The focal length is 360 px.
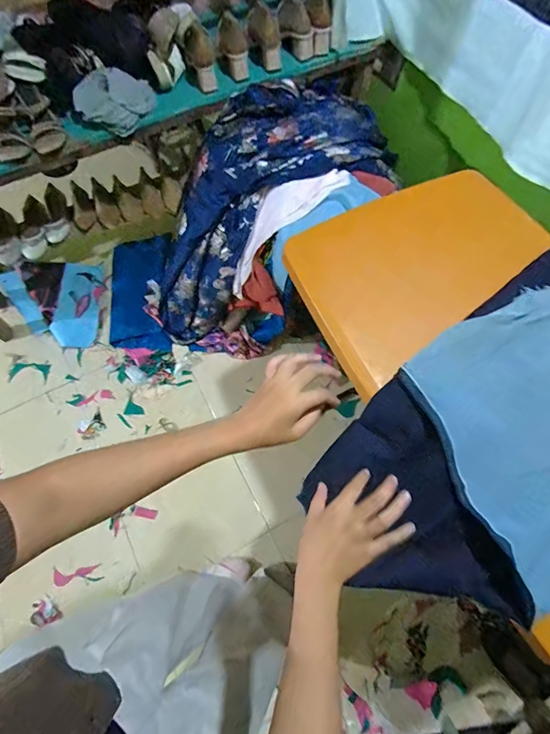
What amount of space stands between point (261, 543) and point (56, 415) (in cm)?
82.0

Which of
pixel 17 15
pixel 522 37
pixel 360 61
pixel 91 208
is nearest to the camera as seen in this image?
pixel 522 37

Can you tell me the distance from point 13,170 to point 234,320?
0.73 metres

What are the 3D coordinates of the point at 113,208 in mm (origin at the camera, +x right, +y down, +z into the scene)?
(-595, -584, 1327)

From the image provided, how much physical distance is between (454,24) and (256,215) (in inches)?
27.57

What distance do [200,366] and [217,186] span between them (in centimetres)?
60.0

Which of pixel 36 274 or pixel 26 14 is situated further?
pixel 36 274

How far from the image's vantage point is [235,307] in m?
1.21

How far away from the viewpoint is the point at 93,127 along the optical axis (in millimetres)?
941

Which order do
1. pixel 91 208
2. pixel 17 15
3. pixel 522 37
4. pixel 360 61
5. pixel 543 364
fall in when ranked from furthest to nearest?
pixel 91 208
pixel 360 61
pixel 17 15
pixel 522 37
pixel 543 364

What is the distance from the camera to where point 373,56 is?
112.6 centimetres

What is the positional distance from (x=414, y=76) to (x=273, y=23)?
482 mm

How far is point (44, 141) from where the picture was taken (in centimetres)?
91.8

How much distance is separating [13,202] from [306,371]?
1378 mm

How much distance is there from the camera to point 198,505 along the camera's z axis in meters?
1.14

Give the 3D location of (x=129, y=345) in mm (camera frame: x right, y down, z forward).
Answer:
(-554, -82, 1374)

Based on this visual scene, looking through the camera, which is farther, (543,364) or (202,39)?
(202,39)

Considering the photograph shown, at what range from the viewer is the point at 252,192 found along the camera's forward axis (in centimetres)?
98.0

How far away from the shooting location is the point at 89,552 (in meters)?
1.10

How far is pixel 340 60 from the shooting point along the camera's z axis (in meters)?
1.04

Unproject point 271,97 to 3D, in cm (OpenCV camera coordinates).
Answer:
(-1.1, -71.7, 96.1)

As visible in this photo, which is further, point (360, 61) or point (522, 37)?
point (360, 61)

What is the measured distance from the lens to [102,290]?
1462mm
